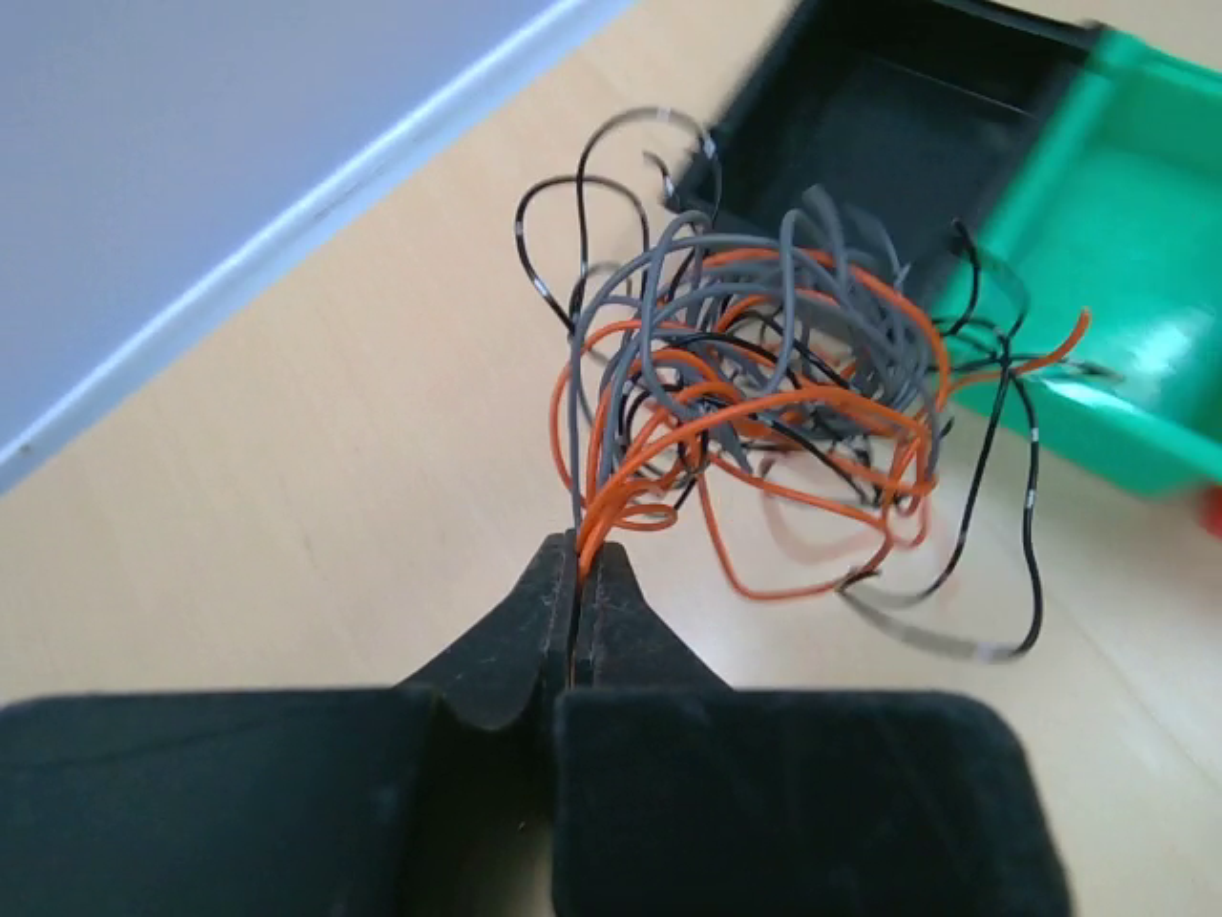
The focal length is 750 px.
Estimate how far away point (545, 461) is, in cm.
38.4
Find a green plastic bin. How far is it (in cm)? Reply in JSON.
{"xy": [1104, 224], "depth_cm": 33.9}
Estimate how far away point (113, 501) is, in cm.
44.8
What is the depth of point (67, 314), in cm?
43.9
